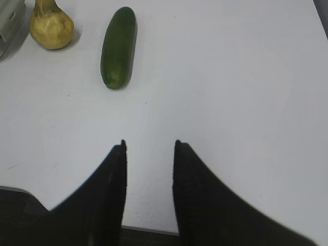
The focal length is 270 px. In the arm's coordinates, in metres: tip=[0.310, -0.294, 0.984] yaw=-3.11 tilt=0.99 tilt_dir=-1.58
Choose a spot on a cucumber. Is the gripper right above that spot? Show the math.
Cucumber: at (119, 47)
Spot straight below the gripper: (135, 230)
Error right in the picture ≈ -0.030 m
Error up in the picture ≈ 0.254 m
Picture right, in the arm's axes = (cos(yaw), sin(yaw)) = (cos(-3.11), sin(-3.11)) = (-1.000, -0.032)
Picture up, in the arm's axes = (-sin(yaw), cos(yaw)) = (0.032, -1.000)
Move = error right × picture right + error up × picture up = -0.030 × (-1.000, -0.032) + 0.254 × (0.032, -1.000) = (0.038, -0.253) m
Target = tip + move = (0.310, -0.294) + (0.038, -0.253) = (0.348, -0.547) m
Distance to move = √(0.038² + (-0.253)²) = 0.256 m
Lined up (within 0.02 m)? 0.256 ≥ 0.02, so no
